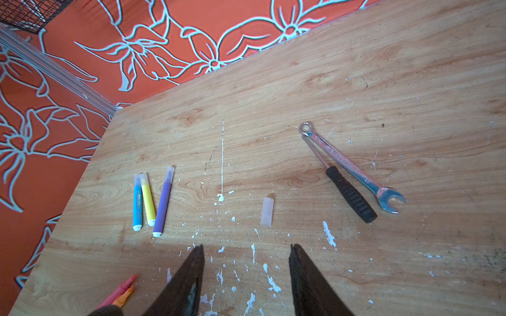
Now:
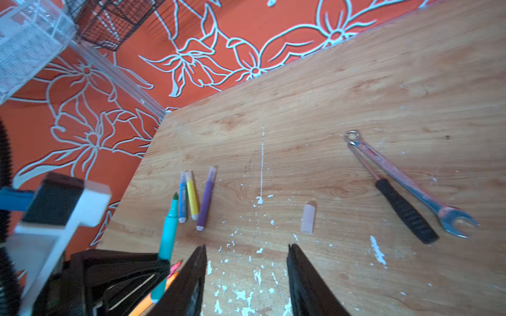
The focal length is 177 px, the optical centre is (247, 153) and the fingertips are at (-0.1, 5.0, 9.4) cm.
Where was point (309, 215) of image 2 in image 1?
[268, 207]
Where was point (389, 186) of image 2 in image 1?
[337, 173]
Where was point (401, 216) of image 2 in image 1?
[348, 200]
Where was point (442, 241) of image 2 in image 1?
[379, 219]
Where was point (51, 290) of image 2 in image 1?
out of view
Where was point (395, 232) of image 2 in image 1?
[343, 215]
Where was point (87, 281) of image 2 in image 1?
out of view
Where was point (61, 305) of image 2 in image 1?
out of view
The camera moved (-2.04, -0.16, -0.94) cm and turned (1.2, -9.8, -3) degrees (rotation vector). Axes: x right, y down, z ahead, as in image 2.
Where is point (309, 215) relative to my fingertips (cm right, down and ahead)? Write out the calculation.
Match in image 1: (268, 207)
Lens distortion: small
With the camera's turn undone = (268, 207) rotated by (-1.2, 9.8, 3) degrees = (297, 215)
Shift in x = 297 − 309 = -12 px
Pixels from centre = 297 − 247 = 50 px
Depth = (focal length × move right − pixels from centre × move ahead) ÷ shift = (177 × (-2.04) − 50 × (-0.94)) ÷ (-12) = (-361.08 − (-47)) ÷ (-12) = -314.08 ÷ (-12) = 26.2 cm
Right of the camera ≈ 9.2 cm
Down from the camera ≈ 8.6 cm
From the fingertips = (right, down, depth) − fingertips = (9.2, 8.6, 26.2) − (-0.1, 5.0, 9.4) = (9.3, 3.6, 16.8) cm
Between the fingers? no
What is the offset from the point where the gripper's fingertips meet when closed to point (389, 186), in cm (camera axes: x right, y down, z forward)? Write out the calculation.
Match in image 1: (337, 173)
Lens distortion: small
With the camera's turn undone = (337, 173) rotated by (-1.2, 9.8, 3) degrees = (378, 185)
Shift in x = 378 − 389 = -11 px
Pixels from centre = 378 − 247 = 131 px
Depth = (focal length × move right − pixels from centre × move ahead) ÷ shift = (177 × (-2.04) − 131 × (-0.94)) ÷ (-11) = (-361.08 − (-123.14)) ÷ (-11) = -237.94 ÷ (-11) = 21.6 cm
Right of the camera ≈ 17.4 cm
Down from the camera ≈ 3.8 cm
From the fingertips = (right, down, depth) − fingertips = (17.4, 3.8, 21.6) − (-0.1, 5.0, 9.4) = (17.5, -1.2, 12.2) cm
Between the fingers? no
